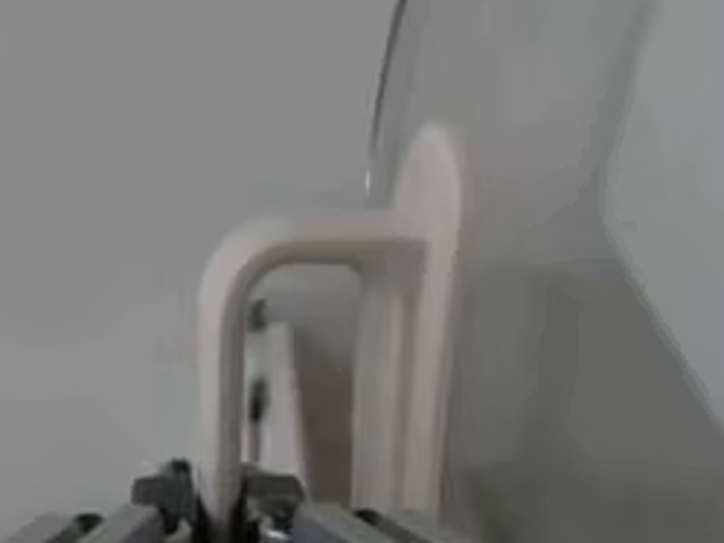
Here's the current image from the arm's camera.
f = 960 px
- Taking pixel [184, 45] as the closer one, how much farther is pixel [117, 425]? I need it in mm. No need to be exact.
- Approximately 141 millimeters.
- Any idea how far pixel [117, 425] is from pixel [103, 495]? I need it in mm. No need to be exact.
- approx 64 millimeters
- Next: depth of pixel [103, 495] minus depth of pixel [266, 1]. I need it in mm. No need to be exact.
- The gap is 168 millimeters.
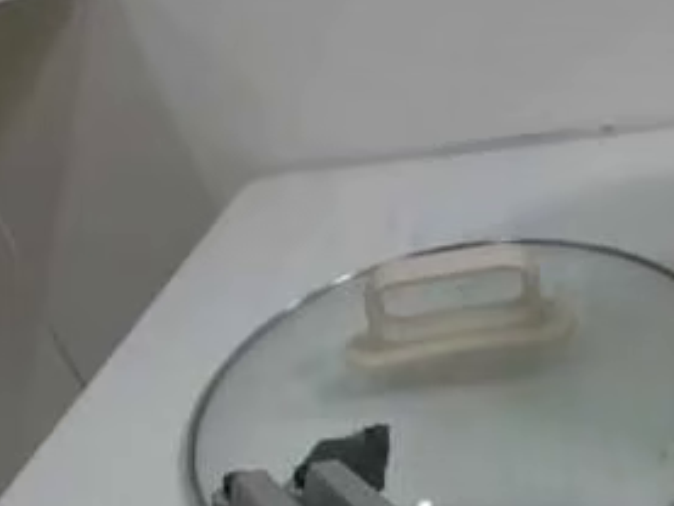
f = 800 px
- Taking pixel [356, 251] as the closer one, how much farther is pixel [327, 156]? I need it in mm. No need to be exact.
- Approximately 173 millimeters.
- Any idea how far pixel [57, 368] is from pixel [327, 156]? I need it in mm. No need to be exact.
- approx 398 millimeters
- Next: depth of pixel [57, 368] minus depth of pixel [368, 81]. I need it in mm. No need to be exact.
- The gap is 223 millimeters.
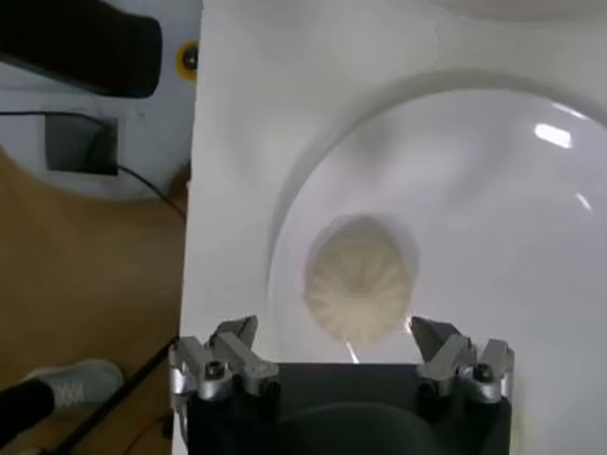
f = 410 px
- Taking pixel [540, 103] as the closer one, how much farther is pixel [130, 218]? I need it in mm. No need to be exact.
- Approximately 815 millimeters.
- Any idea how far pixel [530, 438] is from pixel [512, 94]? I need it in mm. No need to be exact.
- approx 265 millimeters
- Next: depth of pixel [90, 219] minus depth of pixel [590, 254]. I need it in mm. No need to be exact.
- The gap is 812 millimeters.
